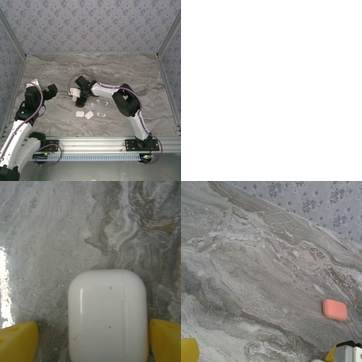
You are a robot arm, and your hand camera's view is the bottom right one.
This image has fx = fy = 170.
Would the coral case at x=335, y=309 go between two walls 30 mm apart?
nope
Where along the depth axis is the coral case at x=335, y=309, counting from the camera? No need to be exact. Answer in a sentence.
The coral case at x=335, y=309 has a depth from the camera of 37 cm.
